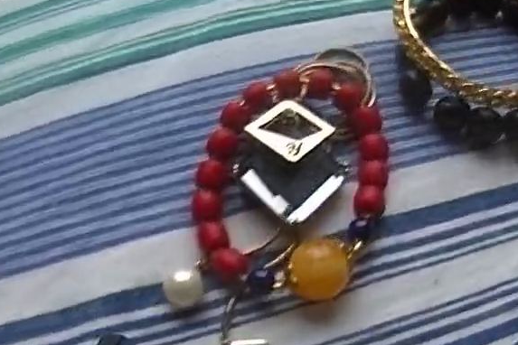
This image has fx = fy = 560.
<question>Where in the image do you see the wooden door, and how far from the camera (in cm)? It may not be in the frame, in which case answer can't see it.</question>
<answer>can't see it</answer>
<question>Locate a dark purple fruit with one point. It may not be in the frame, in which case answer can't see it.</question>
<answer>can't see it</answer>
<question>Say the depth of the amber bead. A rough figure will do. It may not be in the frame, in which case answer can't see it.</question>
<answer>15 centimeters</answer>
